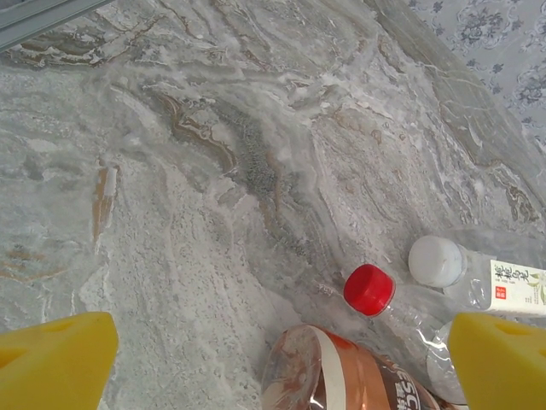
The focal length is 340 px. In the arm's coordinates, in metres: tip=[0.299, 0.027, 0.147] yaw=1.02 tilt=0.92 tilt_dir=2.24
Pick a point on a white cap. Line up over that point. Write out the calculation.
White cap: pixel (434, 260)
Where the gripper would land: (191, 339)
Offset right in the picture ≈ 0.173 m
Offset up in the picture ≈ 0.058 m
Picture right, in the arm's axes = (cos(yaw), sin(yaw)) = (cos(1.02), sin(1.02)) = (0.523, 0.852)
Picture up, in the arm's axes = (-sin(yaw), cos(yaw)) = (-0.852, 0.523)
Move = offset right * picture right + offset up * picture up = 0.173 * (0.523, 0.852) + 0.058 * (-0.852, 0.523) = (0.041, 0.178) m
Target = tip + move = (0.299, 0.027) + (0.041, 0.178) = (0.340, 0.205) m
Length of the move = sqrt(0.041^2 + 0.178^2) = 0.183 m
Lined up to begin with (within 0.02 m)? 0.183 >= 0.02, so no
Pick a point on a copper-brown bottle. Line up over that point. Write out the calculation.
Copper-brown bottle: pixel (341, 376)
Where the gripper would land: (191, 339)
Offset right in the picture ≈ 0.065 m
Offset up in the picture ≈ -0.018 m
Picture right, in the arm's axes = (cos(yaw), sin(yaw)) = (cos(1.02), sin(1.02)) = (0.523, 0.852)
Picture up, in the arm's axes = (-sin(yaw), cos(yaw)) = (-0.852, 0.523)
Move = offset right * picture right + offset up * picture up = 0.065 * (0.523, 0.852) + (-0.018) * (-0.852, 0.523) = (0.049, 0.046) m
Target = tip + move = (0.299, 0.027) + (0.049, 0.046) = (0.348, 0.073) m
Length of the move = sqrt(0.049^2 + 0.046^2) = 0.067 m
Lined up to begin with (within 0.02 m)? 0.067 >= 0.02, so no
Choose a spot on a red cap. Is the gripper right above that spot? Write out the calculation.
Red cap: pixel (369, 289)
Where the gripper would land: (191, 339)
Offset right in the picture ≈ 0.102 m
Offset up in the picture ≈ 0.031 m
Picture right, in the arm's axes = (cos(yaw), sin(yaw)) = (cos(1.02), sin(1.02)) = (0.523, 0.852)
Picture up, in the arm's axes = (-sin(yaw), cos(yaw)) = (-0.852, 0.523)
Move = offset right * picture right + offset up * picture up = 0.102 * (0.523, 0.852) + 0.031 * (-0.852, 0.523) = (0.027, 0.103) m
Target = tip + move = (0.299, 0.027) + (0.027, 0.103) = (0.326, 0.130) m
Length of the move = sqrt(0.027^2 + 0.103^2) = 0.106 m
Lined up (within 0.02 m)? 0.106 >= 0.02, so no
